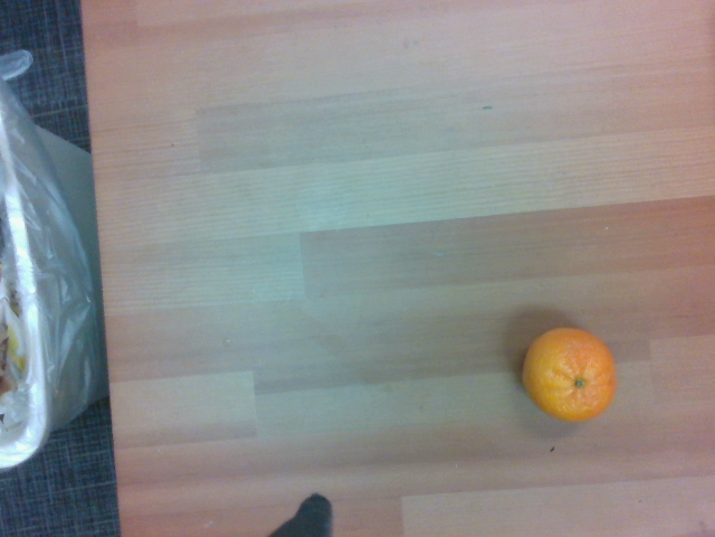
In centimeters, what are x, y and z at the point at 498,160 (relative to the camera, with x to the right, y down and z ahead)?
(8.5, -6.5, 40.5)

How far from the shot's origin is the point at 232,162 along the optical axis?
40.9cm

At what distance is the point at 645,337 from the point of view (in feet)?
1.310

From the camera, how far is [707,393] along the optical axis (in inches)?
15.63

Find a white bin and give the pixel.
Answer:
[32,290]

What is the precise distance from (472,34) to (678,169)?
0.146 m

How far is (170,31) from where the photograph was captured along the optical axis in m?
0.413

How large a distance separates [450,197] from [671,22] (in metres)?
0.167

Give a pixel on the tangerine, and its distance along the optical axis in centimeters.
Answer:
[570, 374], 35.9 centimeters

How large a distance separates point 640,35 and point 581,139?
0.234 feet

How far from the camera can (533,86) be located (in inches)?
15.98

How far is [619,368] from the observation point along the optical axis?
1.308 ft

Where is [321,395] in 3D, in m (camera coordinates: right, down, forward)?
(-0.021, 0.074, 0.402)

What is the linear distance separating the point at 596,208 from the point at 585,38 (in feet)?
0.333

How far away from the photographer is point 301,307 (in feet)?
1.327

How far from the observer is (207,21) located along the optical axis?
0.413 m
